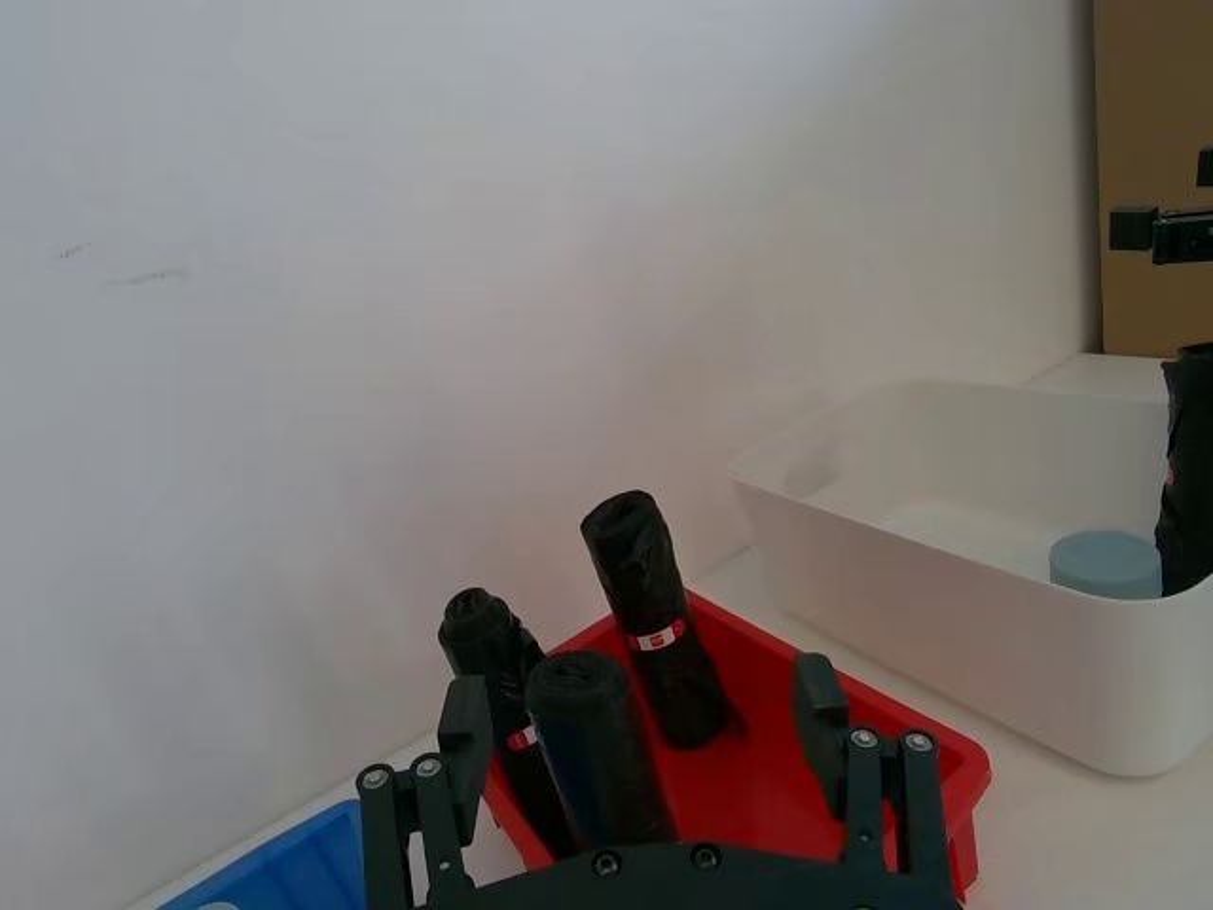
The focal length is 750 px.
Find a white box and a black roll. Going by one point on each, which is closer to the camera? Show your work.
White box: pixel (906, 510), depth ≈ 61.6 cm
Black roll: pixel (626, 531), depth ≈ 39.4 cm
Comparison: 39.4 < 61.6
Closer: black roll
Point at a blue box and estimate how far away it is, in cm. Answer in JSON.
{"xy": [306, 871], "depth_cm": 38.3}
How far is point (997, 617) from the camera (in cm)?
35.6
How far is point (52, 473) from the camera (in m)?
0.41
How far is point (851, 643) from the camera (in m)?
0.48
